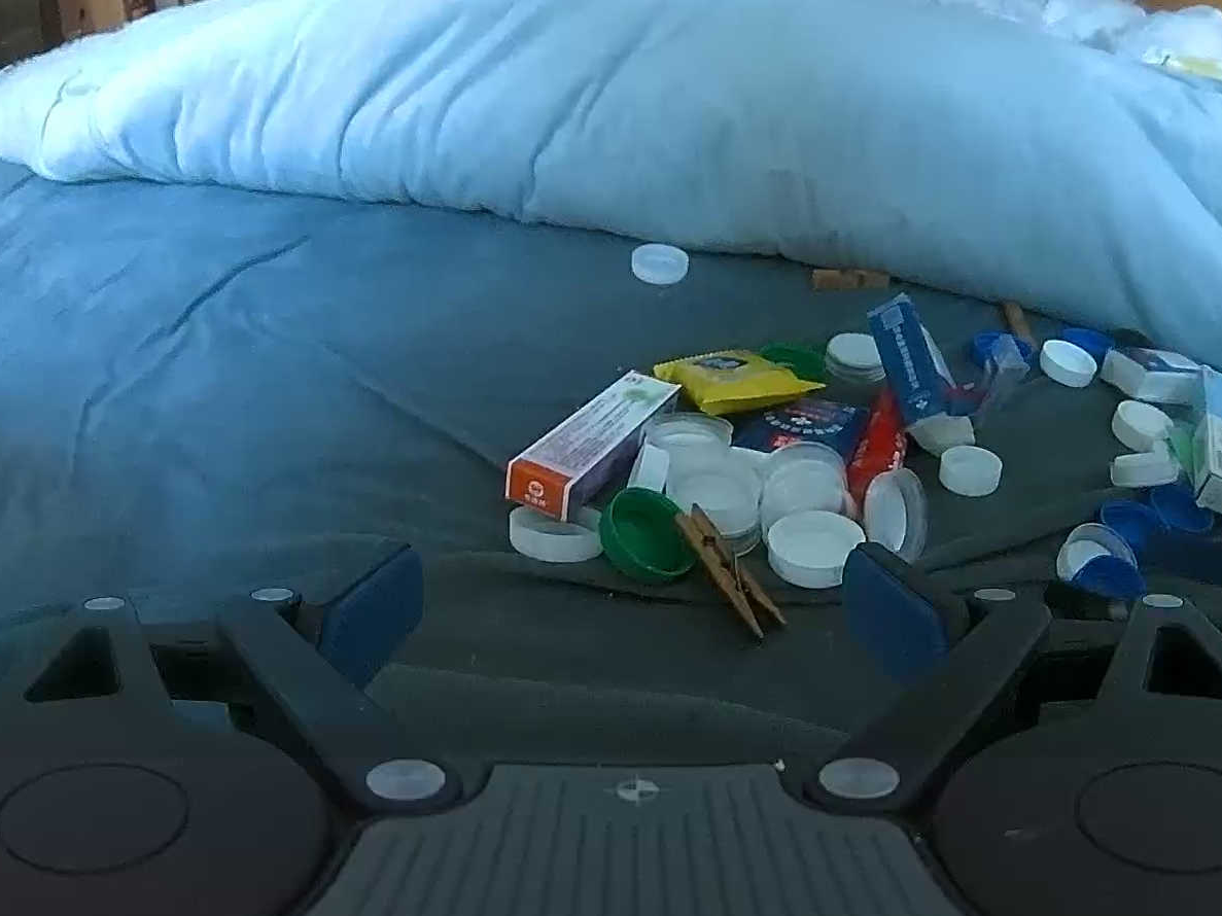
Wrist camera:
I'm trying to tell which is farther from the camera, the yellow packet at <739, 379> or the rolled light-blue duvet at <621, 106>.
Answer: the rolled light-blue duvet
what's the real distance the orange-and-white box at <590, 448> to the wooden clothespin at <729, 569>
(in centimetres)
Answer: about 8.3 cm
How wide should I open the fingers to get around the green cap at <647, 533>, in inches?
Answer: about 1.3 in
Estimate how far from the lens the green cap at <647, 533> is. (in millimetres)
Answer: about 296 mm
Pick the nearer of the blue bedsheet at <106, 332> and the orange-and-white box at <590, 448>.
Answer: the orange-and-white box
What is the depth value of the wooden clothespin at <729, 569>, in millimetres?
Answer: about 289 mm
